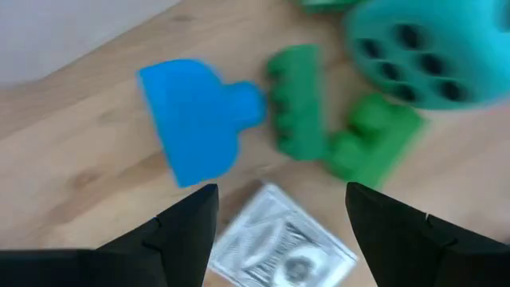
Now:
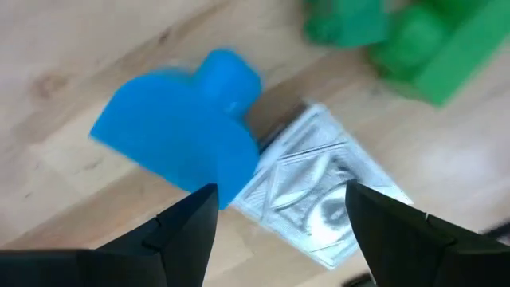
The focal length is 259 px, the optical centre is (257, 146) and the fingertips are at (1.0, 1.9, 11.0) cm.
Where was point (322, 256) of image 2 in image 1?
out of view
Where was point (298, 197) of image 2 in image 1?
[262, 258]
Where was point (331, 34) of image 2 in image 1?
[293, 151]
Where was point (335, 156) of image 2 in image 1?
[289, 223]
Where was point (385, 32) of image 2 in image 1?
[326, 149]
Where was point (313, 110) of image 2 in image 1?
[269, 188]
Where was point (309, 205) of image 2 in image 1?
[272, 264]
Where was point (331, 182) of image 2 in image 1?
[288, 244]
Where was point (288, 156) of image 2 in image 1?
[254, 224]
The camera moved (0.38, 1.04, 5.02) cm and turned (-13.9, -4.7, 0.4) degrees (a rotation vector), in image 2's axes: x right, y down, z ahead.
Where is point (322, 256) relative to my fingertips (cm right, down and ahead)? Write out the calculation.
In image 1: out of view, so can't triangulate
Depth by eye ≈ 18.6 cm
Right of the camera = (x − centre x) × depth ÷ focal length = (322 − 257) × 18.6 ÷ 259 = 4.7 cm
Down from the camera = (y − centre y) × depth ÷ focal length = (256 − 146) × 18.6 ÷ 259 = 7.9 cm
From the fingertips = (right, down, depth) − fingertips = (4.7, 7.9, 18.6) − (1.0, 1.9, 11.0) = (3.7, 6.0, 7.6) cm
Between the fingers? no
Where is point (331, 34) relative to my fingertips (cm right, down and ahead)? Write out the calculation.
In image 1: (293, 151)
Lens distortion: small
Without the rotation = (293, 151) rotated by (13.9, 4.7, -0.4) degrees = (316, 86)
Shift in y = 86 − 34 = 52 px
Pixels from centre = 86 − 146 = -60 px
Depth = (focal length × move down − pixels from centre × move ahead) ÷ shift = (259 × 1.04 − (-60) × 5.02) ÷ 52 = (269.36 − (-301.2)) ÷ 52 = 570.56 ÷ 52 = 11.0 cm
Right of the camera = (x − centre x) × depth ÷ focal length = (331 − 257) × 11.0 ÷ 259 = 3.1 cm
Down from the camera = (y − centre y) × depth ÷ focal length = (34 − 146) × 11.0 ÷ 259 = -4.8 cm
From the fingertips = (right, down, depth) − fingertips = (3.1, -4.8, 11.0) − (1.0, 1.9, 11.0) = (2.1, -6.7, 0.0) cm
Between the fingers? no
